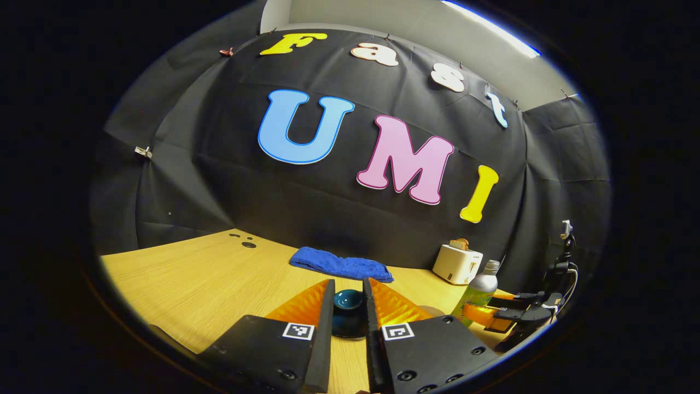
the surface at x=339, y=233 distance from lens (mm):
686
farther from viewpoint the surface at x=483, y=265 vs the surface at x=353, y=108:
surface at x=483, y=265
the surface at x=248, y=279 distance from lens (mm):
318
